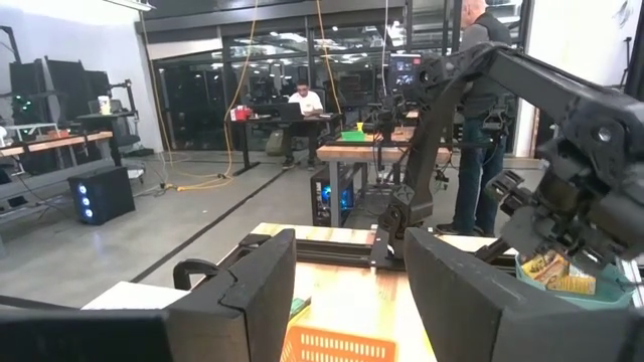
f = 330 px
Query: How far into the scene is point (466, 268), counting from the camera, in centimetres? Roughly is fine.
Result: 7 cm, roughly.
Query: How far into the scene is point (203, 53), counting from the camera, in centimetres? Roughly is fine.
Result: 494 cm, roughly.
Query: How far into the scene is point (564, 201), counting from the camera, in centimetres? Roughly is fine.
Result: 40 cm, roughly.
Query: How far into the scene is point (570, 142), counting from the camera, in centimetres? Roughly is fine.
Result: 38 cm, roughly.
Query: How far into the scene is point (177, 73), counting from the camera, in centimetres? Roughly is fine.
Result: 510 cm, roughly.
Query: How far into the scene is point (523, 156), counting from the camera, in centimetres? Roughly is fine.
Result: 429 cm, roughly.
